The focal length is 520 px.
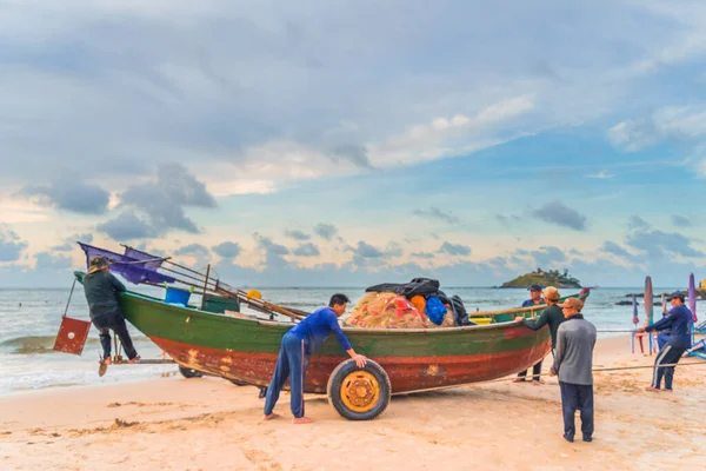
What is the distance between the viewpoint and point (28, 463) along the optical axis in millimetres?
5117

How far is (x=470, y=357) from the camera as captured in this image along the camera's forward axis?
7.46 meters

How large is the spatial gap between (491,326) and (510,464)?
2.63 m

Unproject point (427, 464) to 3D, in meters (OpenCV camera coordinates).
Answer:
(0.72, 2.20, 5.00)

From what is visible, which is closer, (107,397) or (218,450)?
(218,450)

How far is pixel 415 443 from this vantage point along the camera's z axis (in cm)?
561

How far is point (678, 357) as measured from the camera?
875 centimetres

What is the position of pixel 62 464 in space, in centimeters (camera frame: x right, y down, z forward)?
(-281, 222, 505)

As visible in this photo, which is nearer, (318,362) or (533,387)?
(318,362)

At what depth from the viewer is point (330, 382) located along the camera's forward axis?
6.44 metres

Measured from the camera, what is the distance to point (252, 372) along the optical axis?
279 inches

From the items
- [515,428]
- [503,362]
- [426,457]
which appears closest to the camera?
[426,457]

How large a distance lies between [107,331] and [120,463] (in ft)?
7.88

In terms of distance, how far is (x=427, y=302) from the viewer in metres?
8.03

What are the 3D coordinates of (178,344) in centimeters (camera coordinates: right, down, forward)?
(-238, 148, 709)

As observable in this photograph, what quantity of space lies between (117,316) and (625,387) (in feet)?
28.3

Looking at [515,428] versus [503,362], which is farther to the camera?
[503,362]

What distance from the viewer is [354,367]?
6.51 m

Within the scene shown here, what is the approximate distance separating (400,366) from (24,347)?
1652cm

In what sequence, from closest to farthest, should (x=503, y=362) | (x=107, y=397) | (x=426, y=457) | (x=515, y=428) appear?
(x=426, y=457), (x=515, y=428), (x=503, y=362), (x=107, y=397)

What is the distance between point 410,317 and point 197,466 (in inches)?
146

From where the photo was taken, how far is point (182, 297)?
8094mm

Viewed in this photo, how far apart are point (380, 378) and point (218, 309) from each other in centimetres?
351
